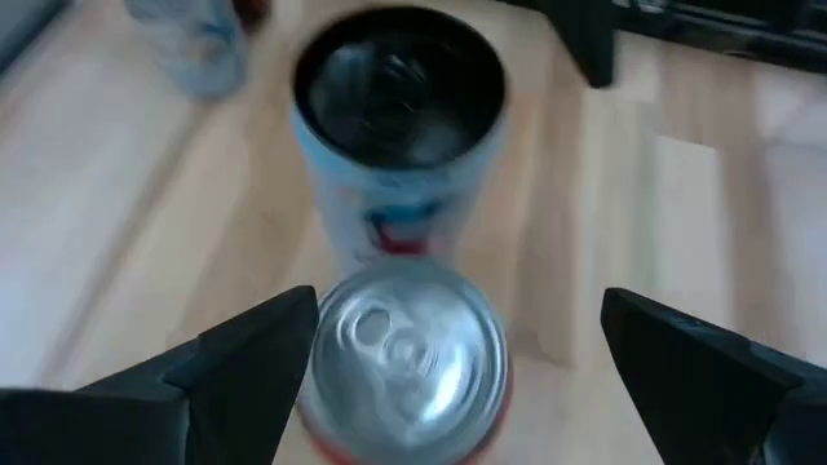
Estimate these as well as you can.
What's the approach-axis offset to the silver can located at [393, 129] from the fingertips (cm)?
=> 0.9
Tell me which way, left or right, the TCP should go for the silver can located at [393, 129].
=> left
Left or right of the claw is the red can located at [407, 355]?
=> left
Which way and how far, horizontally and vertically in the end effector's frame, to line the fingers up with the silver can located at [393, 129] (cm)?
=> left by 1.7, up by 4.4
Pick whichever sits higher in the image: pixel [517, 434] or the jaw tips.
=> the jaw tips
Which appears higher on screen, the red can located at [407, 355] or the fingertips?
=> the fingertips
